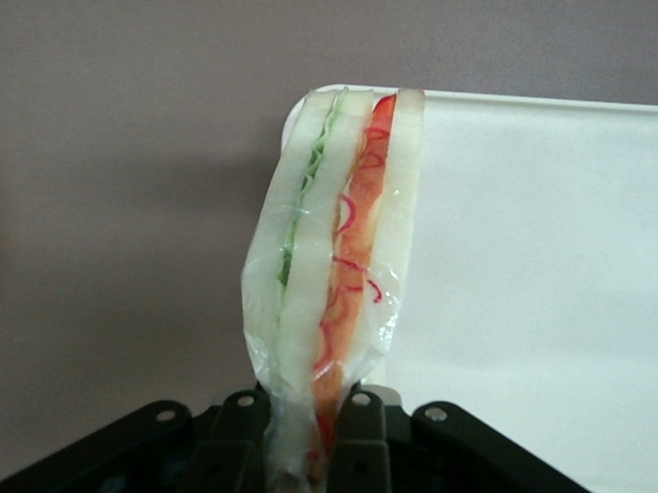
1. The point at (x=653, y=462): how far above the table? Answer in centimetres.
Roughly 0.0 cm
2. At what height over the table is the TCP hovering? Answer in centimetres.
Roughly 13.2 cm
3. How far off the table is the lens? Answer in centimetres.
Roughly 27.9 cm
